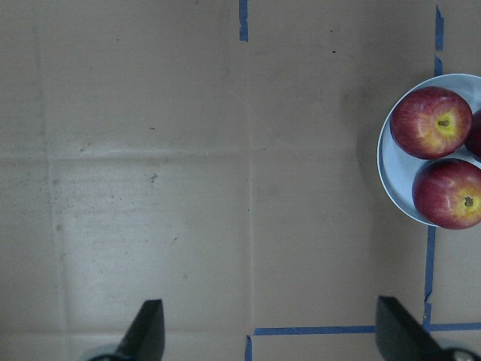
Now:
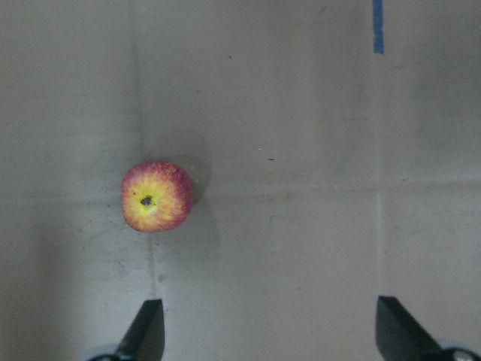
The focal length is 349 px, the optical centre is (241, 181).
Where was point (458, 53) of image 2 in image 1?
[310, 42]
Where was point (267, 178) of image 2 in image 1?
[149, 144]
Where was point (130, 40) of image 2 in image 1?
[32, 22]
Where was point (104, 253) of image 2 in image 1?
[10, 205]
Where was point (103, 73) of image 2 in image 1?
[9, 49]
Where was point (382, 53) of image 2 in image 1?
[246, 40]
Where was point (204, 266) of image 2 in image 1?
[95, 218]
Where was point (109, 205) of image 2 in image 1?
[14, 164]
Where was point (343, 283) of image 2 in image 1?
[213, 235]
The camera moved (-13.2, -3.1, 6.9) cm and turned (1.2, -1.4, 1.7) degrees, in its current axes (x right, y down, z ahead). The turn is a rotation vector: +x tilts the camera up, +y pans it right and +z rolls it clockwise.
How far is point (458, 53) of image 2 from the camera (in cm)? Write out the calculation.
Match in image 1: (310, 42)
Lens distortion: small
With the camera's turn undone = (310, 42) rotated by (-1.2, 1.4, -1.7) degrees = (314, 48)
Disparity in x = 314 - 458 = -144 px
Pixels from centre = 314 - 241 = 73 px
Depth = (focal length * move right - pixels from centre * move ahead) / disparity = (349 * (-13.2) - 73 * 6.9) / (-144) = (-4606.8 - 503.7) / (-144) = -5110.5 / (-144) = 35.5 cm
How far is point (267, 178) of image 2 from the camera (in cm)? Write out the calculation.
Match in image 1: (149, 144)
Lens distortion: small
With the camera's turn undone = (149, 144) rotated by (-1.2, 1.4, -1.7) degrees = (157, 154)
Disparity in x = 157 - 267 = -110 px
Pixels from centre = 157 - 241 = -84 px
Depth = (focal length * move right - pixels from centre * move ahead) / disparity = (349 * (-13.2) - (-84) * 6.9) / (-110) = (-4606.8 - (-579.6)) / (-110) = -4027.2 / (-110) = 36.6 cm
